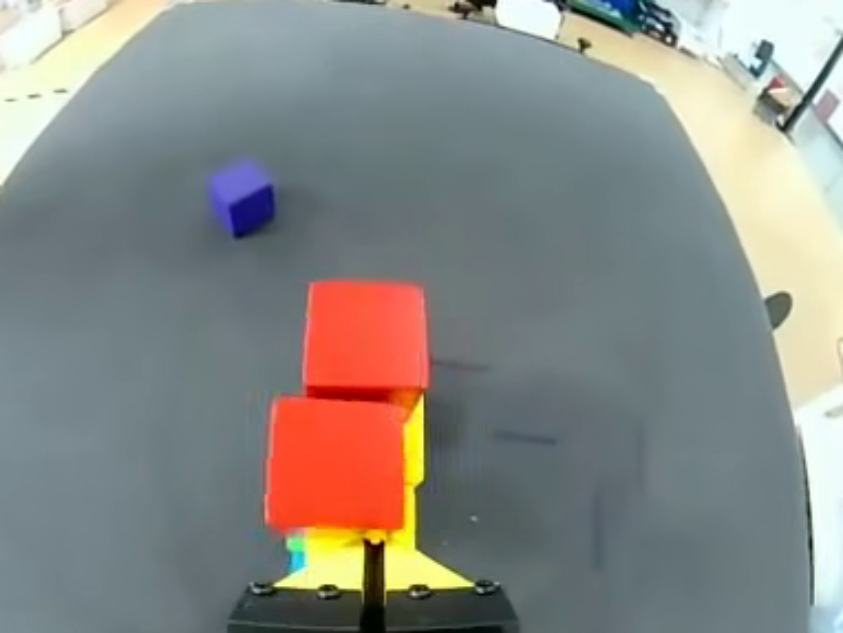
- If the purple cube at (241, 190) and the red cube at (336, 470) were towed in a line straight toward the camera, would the red cube at (336, 470) be in front?
- yes
- A robot reported the red cube at (336, 470) as the less distant object compared with the purple cube at (241, 190). Was that report accurate?
- yes
